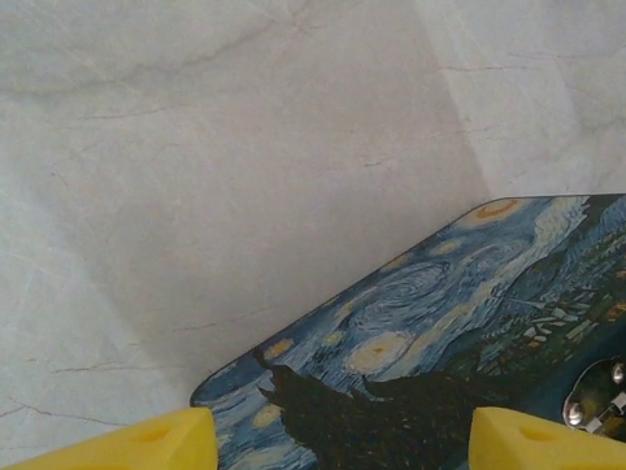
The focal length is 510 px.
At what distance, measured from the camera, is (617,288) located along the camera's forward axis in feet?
0.44

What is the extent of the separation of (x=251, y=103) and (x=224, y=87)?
0.042 feet

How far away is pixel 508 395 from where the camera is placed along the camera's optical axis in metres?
0.12

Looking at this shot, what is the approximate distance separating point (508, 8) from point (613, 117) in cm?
9.2

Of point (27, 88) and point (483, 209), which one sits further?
point (483, 209)

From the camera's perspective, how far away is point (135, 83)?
20.6 cm

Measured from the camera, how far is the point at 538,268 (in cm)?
16.9

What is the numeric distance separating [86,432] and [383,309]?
12.6 centimetres

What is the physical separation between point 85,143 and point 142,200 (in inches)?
1.18

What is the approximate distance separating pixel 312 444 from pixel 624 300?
0.09 m

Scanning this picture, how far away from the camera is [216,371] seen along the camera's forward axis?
216mm

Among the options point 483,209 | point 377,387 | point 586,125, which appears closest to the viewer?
point 377,387

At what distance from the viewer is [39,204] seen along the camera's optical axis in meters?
0.20

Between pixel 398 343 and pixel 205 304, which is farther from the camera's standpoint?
pixel 205 304

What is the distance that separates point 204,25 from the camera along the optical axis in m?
0.21

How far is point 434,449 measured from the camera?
0.11m

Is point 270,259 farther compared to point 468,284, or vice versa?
point 270,259

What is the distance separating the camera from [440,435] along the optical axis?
116 mm

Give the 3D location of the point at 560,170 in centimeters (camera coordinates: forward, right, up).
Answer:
(27.6, 13.7, 3.6)

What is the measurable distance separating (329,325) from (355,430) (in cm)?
7.7

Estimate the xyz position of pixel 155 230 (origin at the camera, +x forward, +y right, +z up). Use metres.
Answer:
(0.209, -0.063, 0.002)

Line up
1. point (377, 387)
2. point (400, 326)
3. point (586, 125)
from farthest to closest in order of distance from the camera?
point (586, 125) → point (400, 326) → point (377, 387)

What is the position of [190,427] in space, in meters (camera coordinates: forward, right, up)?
(0.081, -0.019, -0.030)
